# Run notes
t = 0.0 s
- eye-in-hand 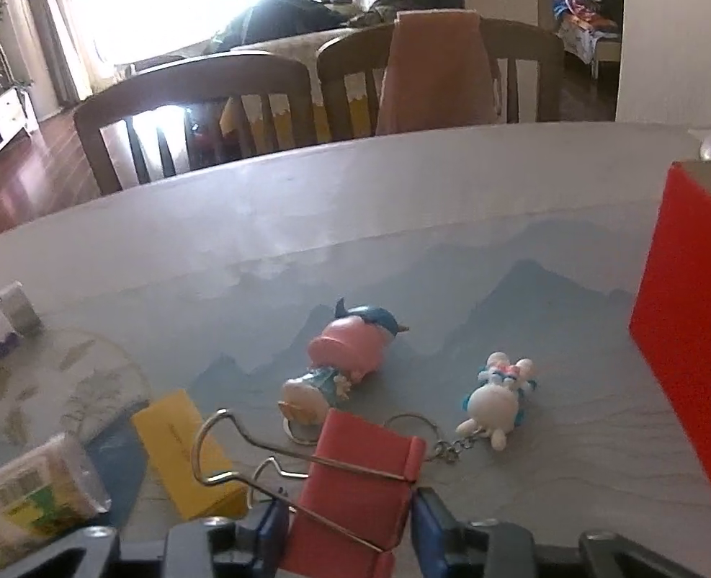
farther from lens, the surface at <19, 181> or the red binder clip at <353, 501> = surface at <19, 181>
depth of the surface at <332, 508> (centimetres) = 12
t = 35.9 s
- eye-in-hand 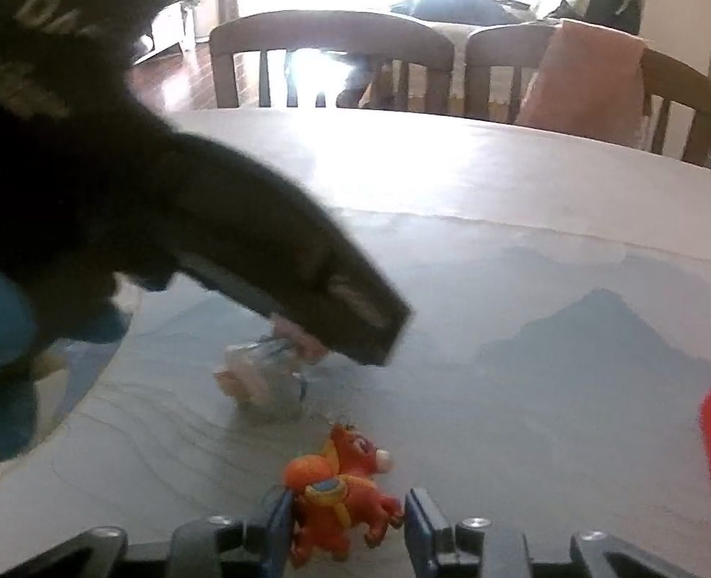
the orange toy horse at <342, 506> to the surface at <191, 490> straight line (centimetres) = 8
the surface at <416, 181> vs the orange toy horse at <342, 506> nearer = orange toy horse at <342, 506>
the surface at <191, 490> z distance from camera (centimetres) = 18
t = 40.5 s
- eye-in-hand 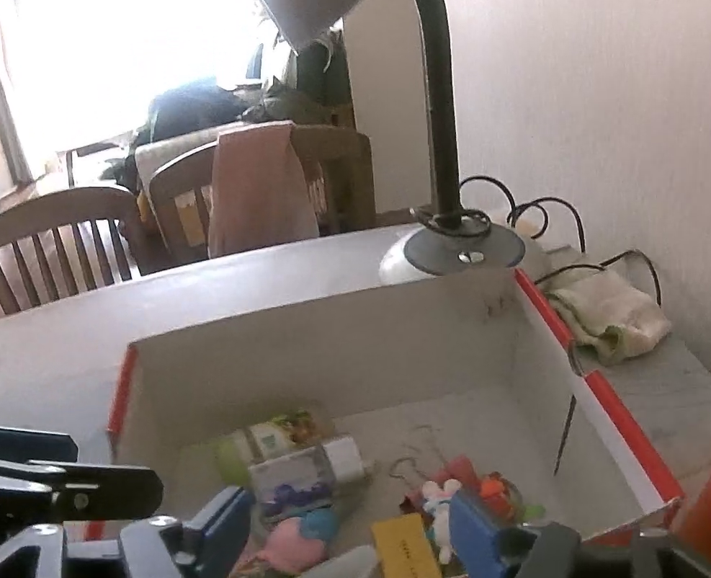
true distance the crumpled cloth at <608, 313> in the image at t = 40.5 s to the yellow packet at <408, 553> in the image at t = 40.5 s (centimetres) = 30
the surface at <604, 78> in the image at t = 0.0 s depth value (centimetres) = 288
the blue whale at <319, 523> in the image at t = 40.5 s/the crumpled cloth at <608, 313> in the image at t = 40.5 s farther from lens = crumpled cloth
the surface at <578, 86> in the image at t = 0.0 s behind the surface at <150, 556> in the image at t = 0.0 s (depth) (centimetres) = 275
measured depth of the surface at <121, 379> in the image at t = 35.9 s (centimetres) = 23
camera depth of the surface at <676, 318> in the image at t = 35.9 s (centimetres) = 26
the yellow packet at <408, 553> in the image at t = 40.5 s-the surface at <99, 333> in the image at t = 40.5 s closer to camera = yellow packet at <408, 553> in the image at t = 40.5 s
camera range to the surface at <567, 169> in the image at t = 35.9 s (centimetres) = 39
